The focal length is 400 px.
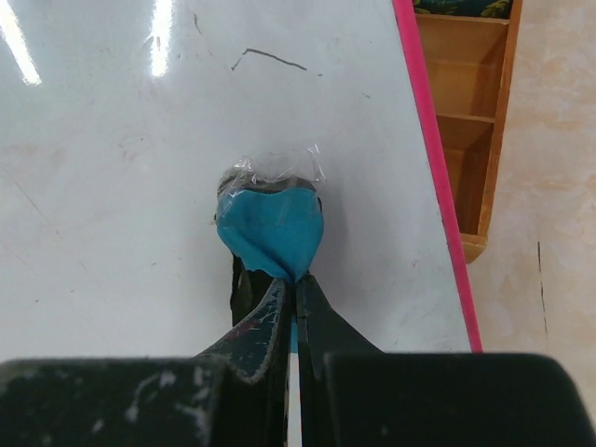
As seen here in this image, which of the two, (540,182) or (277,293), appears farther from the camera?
(540,182)

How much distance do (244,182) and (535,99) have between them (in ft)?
0.942

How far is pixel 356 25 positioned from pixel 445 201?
0.217ft

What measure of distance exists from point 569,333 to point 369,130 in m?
0.228

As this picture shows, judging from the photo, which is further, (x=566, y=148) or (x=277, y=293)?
(x=566, y=148)

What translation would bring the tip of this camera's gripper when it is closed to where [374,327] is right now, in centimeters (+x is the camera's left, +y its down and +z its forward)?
(-3.1, 2.1, 1.4)

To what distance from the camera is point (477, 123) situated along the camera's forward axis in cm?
27.1

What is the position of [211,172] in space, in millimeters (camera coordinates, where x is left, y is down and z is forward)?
(29, -17, 139)

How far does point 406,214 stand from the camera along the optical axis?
0.470 feet

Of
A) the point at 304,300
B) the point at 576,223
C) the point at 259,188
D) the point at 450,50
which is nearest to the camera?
the point at 304,300

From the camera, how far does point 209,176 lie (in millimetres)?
140

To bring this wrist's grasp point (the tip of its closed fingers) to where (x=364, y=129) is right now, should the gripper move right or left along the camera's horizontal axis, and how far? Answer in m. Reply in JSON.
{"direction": "right", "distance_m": 0.022}

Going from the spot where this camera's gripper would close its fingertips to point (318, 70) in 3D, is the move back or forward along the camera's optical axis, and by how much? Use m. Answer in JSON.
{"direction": "back", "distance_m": 0.024}

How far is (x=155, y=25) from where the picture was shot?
11.7cm

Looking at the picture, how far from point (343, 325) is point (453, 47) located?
0.304 meters

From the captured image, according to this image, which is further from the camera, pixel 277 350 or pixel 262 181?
pixel 262 181

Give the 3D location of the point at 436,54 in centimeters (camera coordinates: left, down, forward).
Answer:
(-11.5, -14.1, 33.1)

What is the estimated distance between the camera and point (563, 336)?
10.24 inches

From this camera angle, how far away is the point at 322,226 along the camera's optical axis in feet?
0.446

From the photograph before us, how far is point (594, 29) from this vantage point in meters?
0.324

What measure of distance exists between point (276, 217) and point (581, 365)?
0.809 ft

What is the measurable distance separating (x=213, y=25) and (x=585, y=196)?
0.952 feet

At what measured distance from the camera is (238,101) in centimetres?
12.8

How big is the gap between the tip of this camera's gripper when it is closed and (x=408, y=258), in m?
0.042

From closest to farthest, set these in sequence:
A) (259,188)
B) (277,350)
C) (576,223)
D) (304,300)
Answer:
(277,350)
(304,300)
(259,188)
(576,223)

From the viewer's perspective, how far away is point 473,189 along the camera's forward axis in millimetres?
279

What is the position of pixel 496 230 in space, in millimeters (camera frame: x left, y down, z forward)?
(-146, 5, 290)
